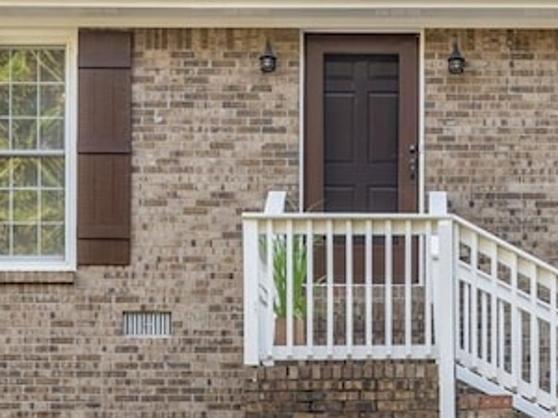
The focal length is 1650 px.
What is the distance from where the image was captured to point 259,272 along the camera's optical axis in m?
9.78

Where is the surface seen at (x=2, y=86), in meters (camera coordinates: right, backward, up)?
(-1.94, -11.71, 0.86)

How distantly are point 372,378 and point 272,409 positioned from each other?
0.61 metres

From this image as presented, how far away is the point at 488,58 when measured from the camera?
37.6 ft

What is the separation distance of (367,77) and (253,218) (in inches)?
91.2

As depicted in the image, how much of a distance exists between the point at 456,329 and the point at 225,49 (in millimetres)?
2970

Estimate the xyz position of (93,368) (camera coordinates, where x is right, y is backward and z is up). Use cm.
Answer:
(-126, -1140, -109)

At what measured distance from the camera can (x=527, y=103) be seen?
11436 mm

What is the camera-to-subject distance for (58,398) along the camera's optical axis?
448 inches

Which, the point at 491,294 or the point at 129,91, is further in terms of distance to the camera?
the point at 129,91

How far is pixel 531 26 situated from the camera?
11360 millimetres

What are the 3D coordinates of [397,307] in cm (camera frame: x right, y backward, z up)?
(80, -1117, -67)

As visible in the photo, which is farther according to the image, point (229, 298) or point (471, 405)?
point (229, 298)

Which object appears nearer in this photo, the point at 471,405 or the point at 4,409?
the point at 471,405

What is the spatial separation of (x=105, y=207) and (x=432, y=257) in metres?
2.75

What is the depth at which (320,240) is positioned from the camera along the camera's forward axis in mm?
11286

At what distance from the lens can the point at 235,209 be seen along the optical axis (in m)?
11.5

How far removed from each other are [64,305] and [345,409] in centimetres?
270

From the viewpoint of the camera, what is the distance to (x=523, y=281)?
36.9ft

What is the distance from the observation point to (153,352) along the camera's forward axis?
1141 centimetres

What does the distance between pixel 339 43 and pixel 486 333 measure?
2.73m
